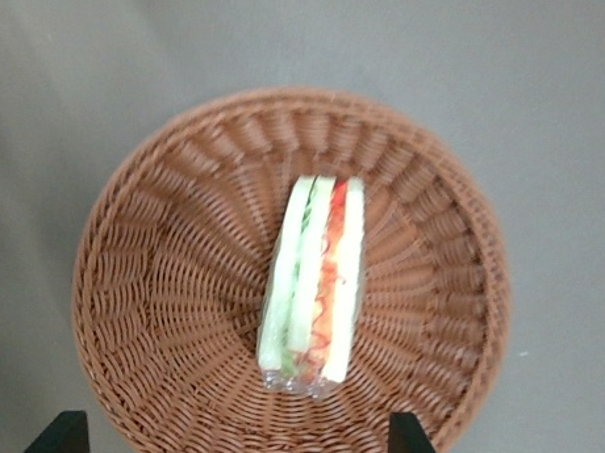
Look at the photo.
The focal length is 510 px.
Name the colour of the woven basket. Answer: Reddish brown
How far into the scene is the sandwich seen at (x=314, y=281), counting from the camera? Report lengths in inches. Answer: 11.8 inches
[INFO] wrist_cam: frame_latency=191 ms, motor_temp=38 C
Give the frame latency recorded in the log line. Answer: 191 ms
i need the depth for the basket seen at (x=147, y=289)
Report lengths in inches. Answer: 14.9 inches
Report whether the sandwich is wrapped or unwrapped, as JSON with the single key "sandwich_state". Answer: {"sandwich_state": "wrapped"}
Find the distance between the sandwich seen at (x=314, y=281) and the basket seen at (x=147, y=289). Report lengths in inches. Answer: 5.8 inches
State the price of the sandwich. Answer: The photo doesn't show what the sandwich costs, so I can't tell.
